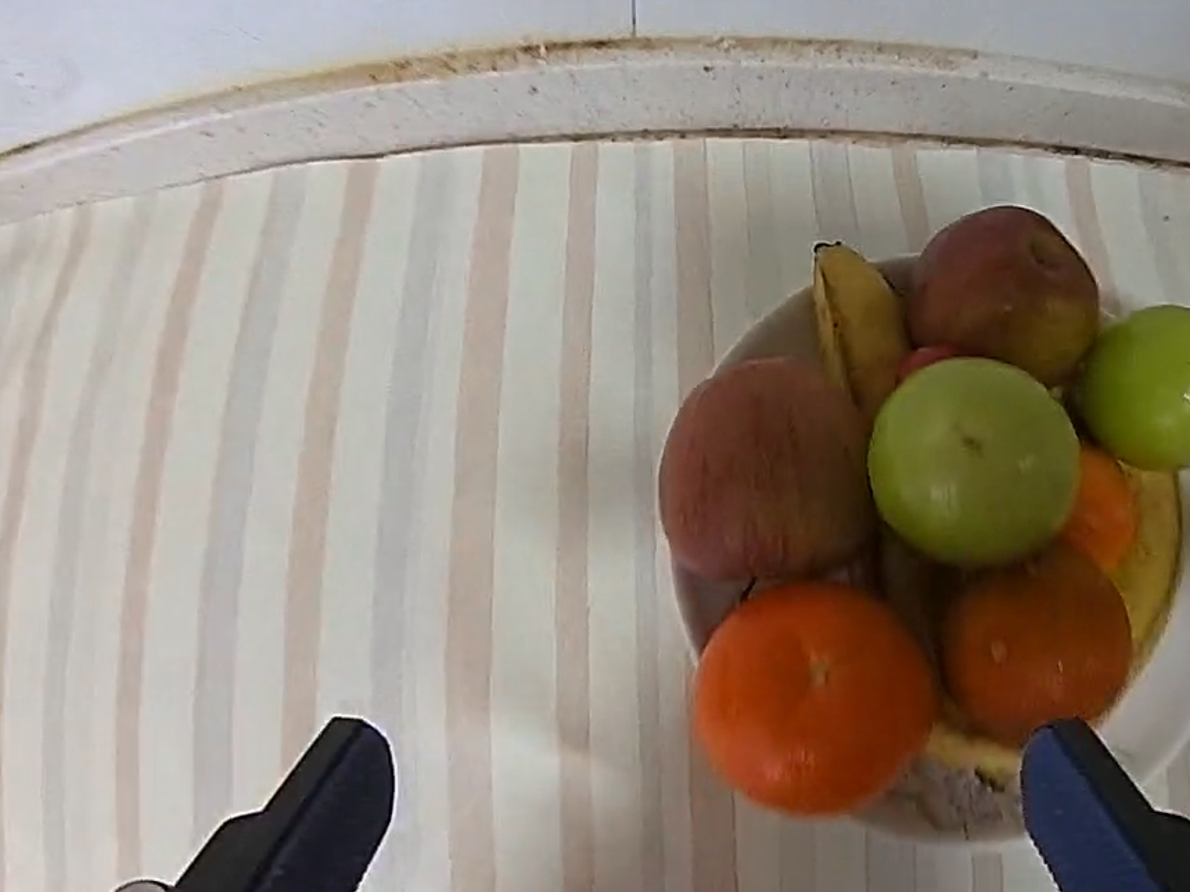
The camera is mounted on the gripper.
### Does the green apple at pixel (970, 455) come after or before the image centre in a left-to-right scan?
after

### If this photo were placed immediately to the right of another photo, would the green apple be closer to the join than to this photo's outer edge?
no

